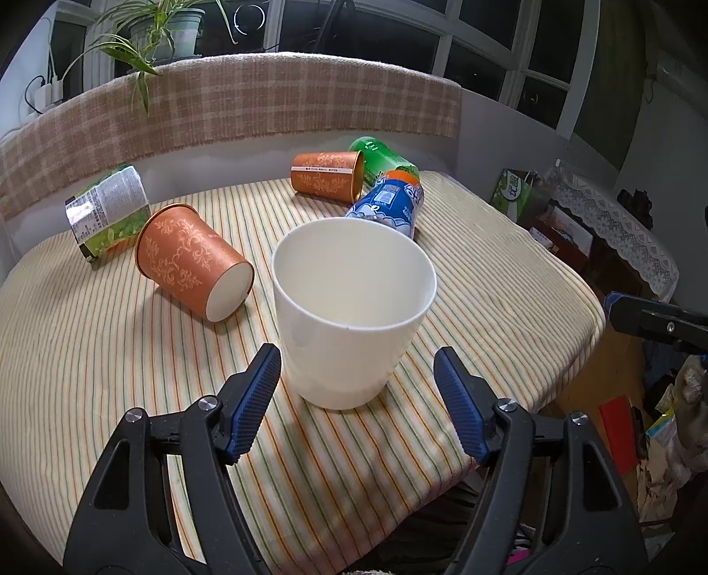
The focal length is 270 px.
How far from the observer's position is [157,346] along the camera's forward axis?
0.163m

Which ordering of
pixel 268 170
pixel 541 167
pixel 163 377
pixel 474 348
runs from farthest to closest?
1. pixel 541 167
2. pixel 268 170
3. pixel 474 348
4. pixel 163 377

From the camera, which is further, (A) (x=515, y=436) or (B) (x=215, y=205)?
(B) (x=215, y=205)

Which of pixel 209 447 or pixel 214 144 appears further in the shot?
pixel 214 144

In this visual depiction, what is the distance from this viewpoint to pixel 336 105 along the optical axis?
0.377m

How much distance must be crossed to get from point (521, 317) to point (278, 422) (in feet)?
0.815

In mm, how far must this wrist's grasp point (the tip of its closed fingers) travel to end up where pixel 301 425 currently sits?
66

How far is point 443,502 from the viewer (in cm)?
23.8

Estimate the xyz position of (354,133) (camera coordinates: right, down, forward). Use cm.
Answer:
(-0.1, -25.7, 43.1)

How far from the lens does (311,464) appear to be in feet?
0.430

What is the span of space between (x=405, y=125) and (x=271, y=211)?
327mm

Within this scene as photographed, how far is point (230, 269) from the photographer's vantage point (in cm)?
16.7

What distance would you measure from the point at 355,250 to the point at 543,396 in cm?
21.2

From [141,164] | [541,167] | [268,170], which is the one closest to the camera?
[141,164]

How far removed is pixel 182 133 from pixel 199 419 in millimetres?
394

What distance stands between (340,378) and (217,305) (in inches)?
4.23

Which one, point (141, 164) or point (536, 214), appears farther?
point (536, 214)

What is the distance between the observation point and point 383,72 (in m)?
0.362

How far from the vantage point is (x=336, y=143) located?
0.431m

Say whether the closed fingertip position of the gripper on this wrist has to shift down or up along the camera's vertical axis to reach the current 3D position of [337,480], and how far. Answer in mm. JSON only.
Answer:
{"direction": "down", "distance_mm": 81}

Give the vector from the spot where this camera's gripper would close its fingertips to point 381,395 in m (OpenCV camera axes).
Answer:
(0.018, 0.043, 0.041)

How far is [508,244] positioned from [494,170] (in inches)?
18.60

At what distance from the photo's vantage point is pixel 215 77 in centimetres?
25.8

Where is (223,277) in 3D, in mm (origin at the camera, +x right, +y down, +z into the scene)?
(-86, -1, 163)

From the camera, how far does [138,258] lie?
16.5cm

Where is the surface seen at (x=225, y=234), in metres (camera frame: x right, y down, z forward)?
(-0.141, -0.049, 0.270)

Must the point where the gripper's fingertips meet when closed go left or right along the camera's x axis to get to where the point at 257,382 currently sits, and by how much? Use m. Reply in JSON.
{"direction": "left", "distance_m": 0.034}
